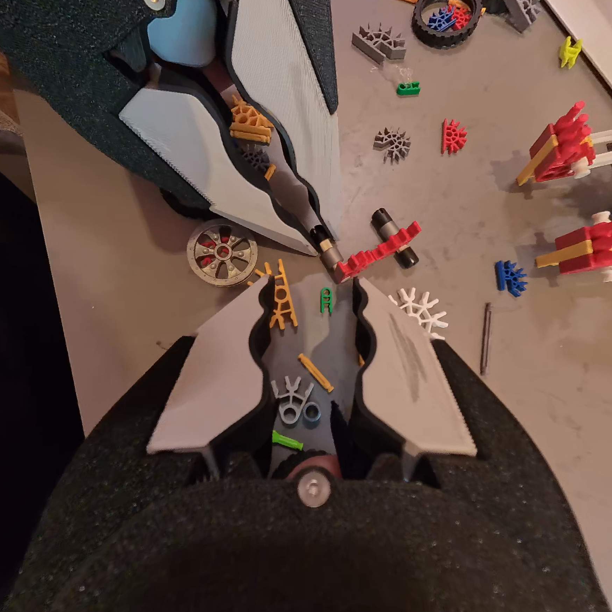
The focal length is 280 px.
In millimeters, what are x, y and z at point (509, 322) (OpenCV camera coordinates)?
(116, 10, 154)

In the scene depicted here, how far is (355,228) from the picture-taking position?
0.557 ft

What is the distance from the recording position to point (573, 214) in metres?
0.164

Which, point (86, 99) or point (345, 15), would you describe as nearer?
point (86, 99)

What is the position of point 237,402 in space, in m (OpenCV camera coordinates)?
(-0.017, 0.025, 0.072)

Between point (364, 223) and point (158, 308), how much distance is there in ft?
0.431

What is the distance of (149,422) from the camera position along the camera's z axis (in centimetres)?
6.8

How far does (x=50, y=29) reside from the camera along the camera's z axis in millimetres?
79

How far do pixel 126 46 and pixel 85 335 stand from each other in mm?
141

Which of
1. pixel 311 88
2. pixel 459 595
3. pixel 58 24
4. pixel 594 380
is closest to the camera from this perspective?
pixel 459 595

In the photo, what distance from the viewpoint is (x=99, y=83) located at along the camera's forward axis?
3.55 inches

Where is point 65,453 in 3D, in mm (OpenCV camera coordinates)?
(-154, 95, 187)

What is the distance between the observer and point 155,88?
0.313 feet

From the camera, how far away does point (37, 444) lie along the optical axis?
0.174 meters

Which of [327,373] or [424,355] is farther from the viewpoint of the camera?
[327,373]

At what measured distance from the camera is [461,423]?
6.6 centimetres

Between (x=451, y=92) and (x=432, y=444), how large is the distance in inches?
8.78

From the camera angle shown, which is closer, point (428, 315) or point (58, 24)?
point (58, 24)

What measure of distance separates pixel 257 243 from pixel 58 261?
0.388 feet

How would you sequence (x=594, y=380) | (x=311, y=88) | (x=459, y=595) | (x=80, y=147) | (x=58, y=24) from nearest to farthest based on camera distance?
1. (x=459, y=595)
2. (x=58, y=24)
3. (x=311, y=88)
4. (x=594, y=380)
5. (x=80, y=147)

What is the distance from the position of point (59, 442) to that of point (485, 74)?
1.206 feet

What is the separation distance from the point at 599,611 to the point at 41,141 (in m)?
0.301

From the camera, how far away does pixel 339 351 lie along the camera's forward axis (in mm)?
157
